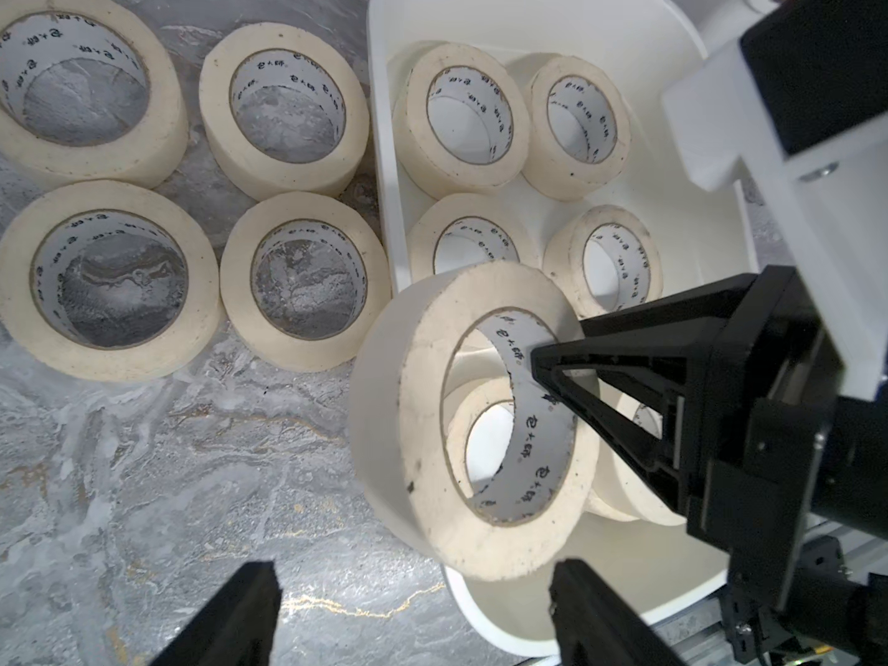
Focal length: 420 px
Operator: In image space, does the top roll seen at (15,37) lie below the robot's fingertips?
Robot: no
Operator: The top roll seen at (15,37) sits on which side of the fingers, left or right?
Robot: left
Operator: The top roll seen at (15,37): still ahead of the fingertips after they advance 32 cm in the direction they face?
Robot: no
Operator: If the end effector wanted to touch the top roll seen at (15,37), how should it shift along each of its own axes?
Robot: 23.9 cm left, 13.2 cm up, 23.9 cm forward
